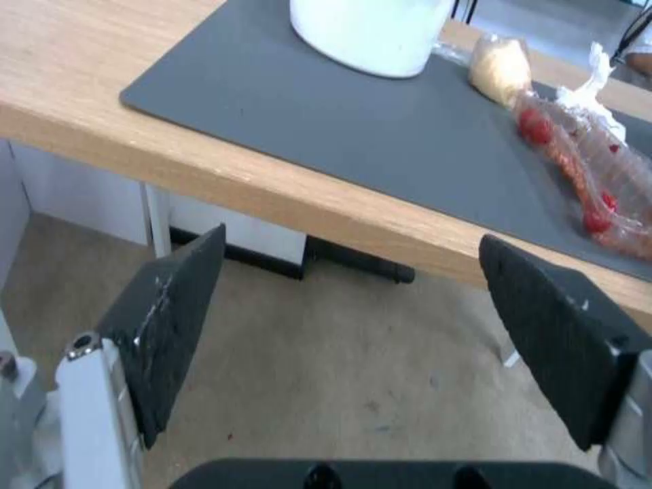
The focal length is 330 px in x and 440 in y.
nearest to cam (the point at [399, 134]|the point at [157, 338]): The point at [157, 338].
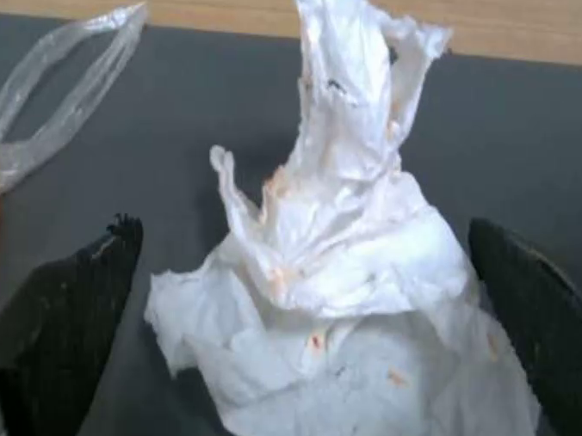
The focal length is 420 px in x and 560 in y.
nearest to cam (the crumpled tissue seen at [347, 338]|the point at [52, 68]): The crumpled tissue seen at [347, 338].
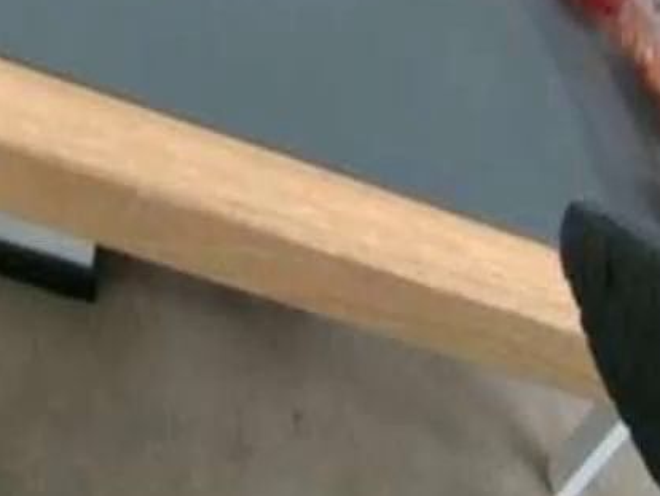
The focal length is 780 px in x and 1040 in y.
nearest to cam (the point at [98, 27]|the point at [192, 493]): The point at [98, 27].
